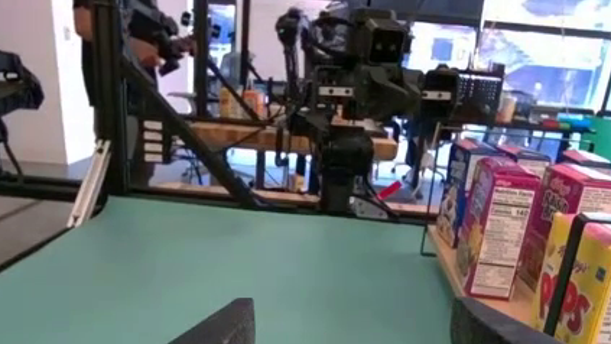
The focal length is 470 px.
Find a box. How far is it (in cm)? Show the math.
Pixel: (491, 231)
Edges: (465, 221), (524, 236)
Apparent size = √((524 - 465)² + (236 - 221)²) = 61 px
Physical size ≈ 5.7 cm
Depth = focal length × physical size / apparent size = 470 × 5.7 / 61 = 43.9 cm
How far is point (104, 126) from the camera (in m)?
0.721
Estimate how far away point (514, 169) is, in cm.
42.4
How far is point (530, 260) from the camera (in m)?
0.449
